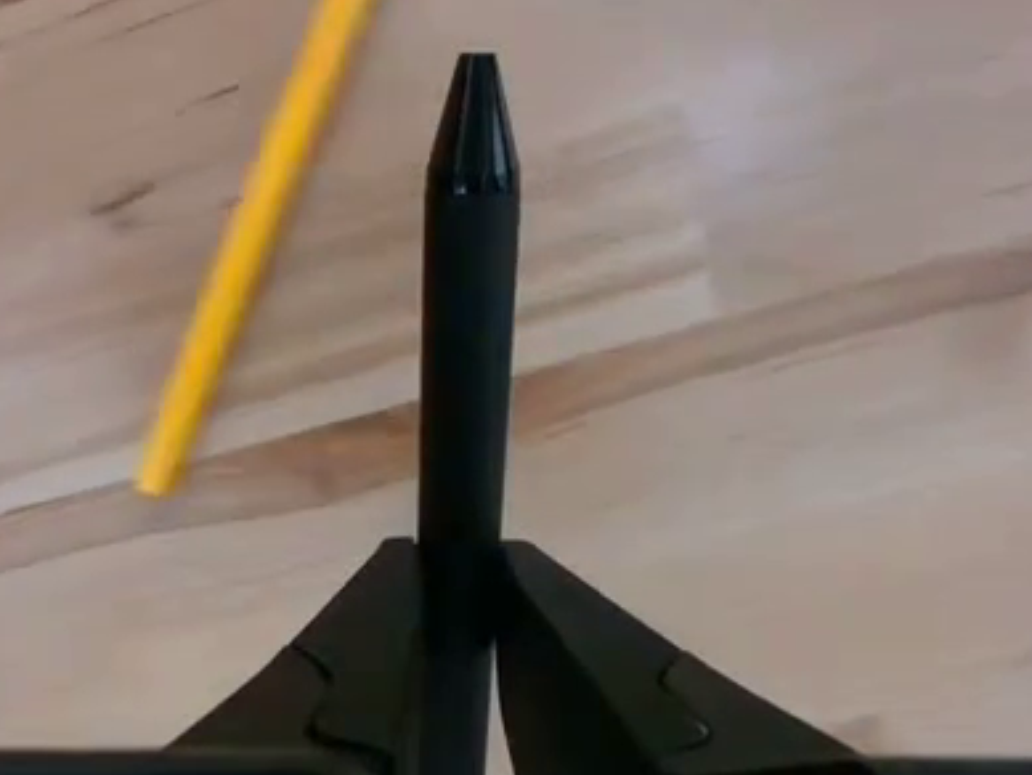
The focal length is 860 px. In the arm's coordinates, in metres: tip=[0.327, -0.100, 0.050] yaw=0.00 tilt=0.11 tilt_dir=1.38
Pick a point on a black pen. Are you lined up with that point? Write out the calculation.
Black pen: at (465, 325)
Spot straight below the gripper: (439, 458)
Gap right in the image ≈ -0.002 m
Gap up in the image ≈ 0.034 m
Image right, in the arm's axes = (cos(yaw), sin(yaw)) = (cos(0.00), sin(0.00)) = (1.000, 0.000)
Image up, in the arm's axes = (-sin(yaw), cos(yaw)) = (0.000, 1.000)
Move = gap right * image right + gap up * image up = -0.002 * (1.000, 0.000) + 0.034 * (0.000, 1.000) = (-0.002, 0.034) m
New position = tip + move = (0.327, -0.100) + (-0.002, 0.034) = (0.325, -0.066) m
Length of the move = sqrt((-0.002)^2 + 0.034^2) = 0.034 m
Lined up (within 0.02 m)? 0.034 >= 0.02, so no
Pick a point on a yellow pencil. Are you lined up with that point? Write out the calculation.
Yellow pencil: at (258, 216)
Spot straight below the gripper: (439, 458)
Gap right in the image ≈ -0.033 m
Gap up in the image ≈ 0.046 m
Image right, in the arm's axes = (cos(yaw), sin(yaw)) = (cos(0.00), sin(0.00)) = (1.000, 0.000)
Image up, in the arm's axes = (-sin(yaw), cos(yaw)) = (0.000, 1.000)
Move = gap right * image right + gap up * image up = -0.033 * (1.000, 0.000) + 0.046 * (0.000, 1.000) = (-0.033, 0.046) m
New position = tip + move = (0.327, -0.100) + (-0.033, 0.046) = (0.294, -0.054) m
Length of the move = sqrt((-0.033)^2 + 0.046^2) = 0.057 m
Lined up (within 0.02 m)? 0.057 >= 0.02, so no
